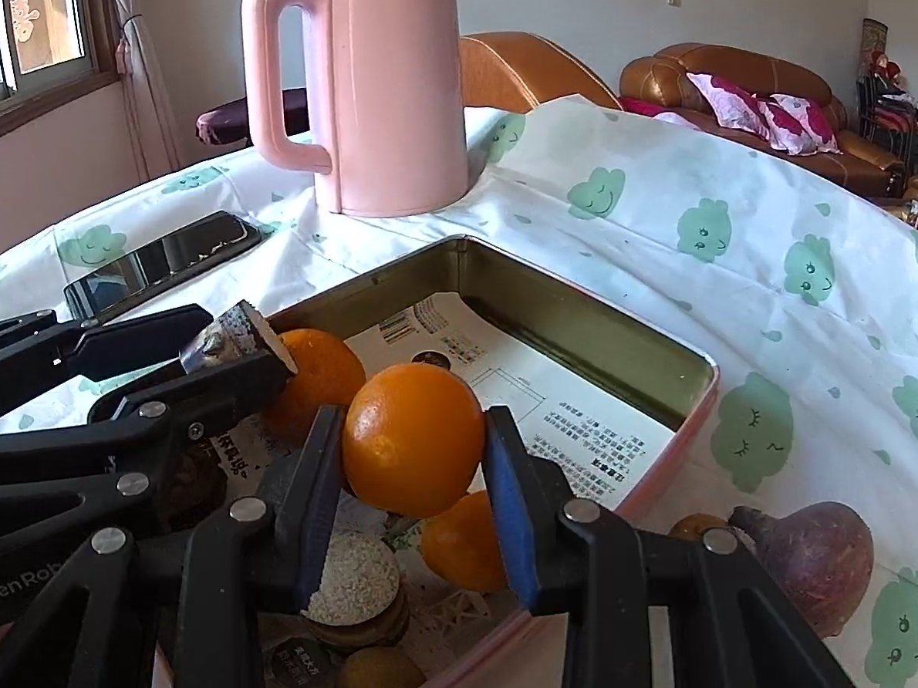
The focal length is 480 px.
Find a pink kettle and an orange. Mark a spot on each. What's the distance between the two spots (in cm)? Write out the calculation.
Pink kettle: pixel (380, 25), depth: about 30.0 cm
Orange: pixel (414, 426), depth: about 10.4 cm
Offset across the image: about 22.5 cm
Depth offset = 30.0 - 10.4 = 19.6 cm
Straight-line distance = sqrt(offset across the image^2 + depth offset^2) = sqrt(22.5^2 + 19.6^2) = 29.8 cm
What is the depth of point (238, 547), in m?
0.07
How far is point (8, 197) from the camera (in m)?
0.96
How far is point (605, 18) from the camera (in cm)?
210.1
